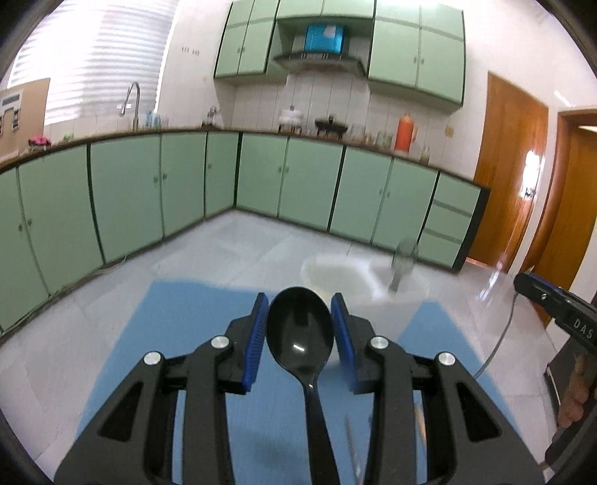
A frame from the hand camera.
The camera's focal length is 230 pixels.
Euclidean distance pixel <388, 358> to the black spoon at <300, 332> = 4.8 cm
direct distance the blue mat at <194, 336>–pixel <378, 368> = 27.7 cm
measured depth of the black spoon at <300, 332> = 10.3 cm
